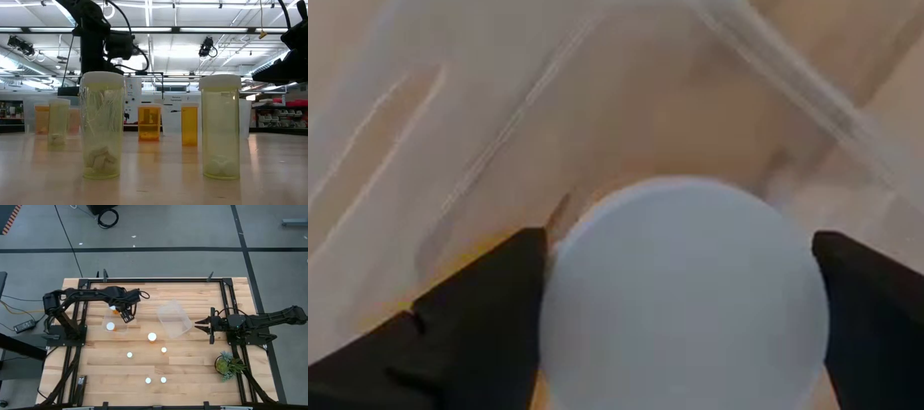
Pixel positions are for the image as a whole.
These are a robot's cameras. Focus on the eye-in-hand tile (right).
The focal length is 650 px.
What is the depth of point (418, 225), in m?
0.18
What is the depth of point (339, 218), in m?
0.18
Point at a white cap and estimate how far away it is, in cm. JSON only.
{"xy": [682, 320], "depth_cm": 9.0}
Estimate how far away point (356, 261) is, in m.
0.18
